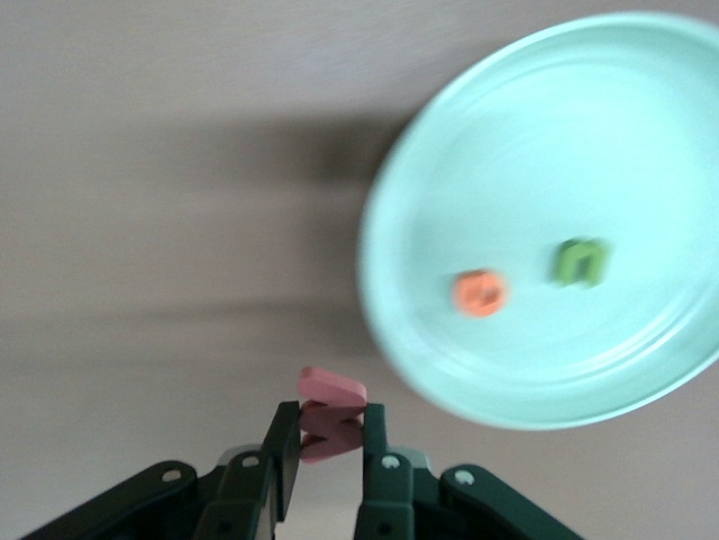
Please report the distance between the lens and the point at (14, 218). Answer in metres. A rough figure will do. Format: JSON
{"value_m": 0.22}
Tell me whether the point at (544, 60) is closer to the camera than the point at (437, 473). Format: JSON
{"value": true}
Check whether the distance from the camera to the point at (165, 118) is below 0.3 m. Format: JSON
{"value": true}
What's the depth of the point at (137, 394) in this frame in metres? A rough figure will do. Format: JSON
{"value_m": 0.26}
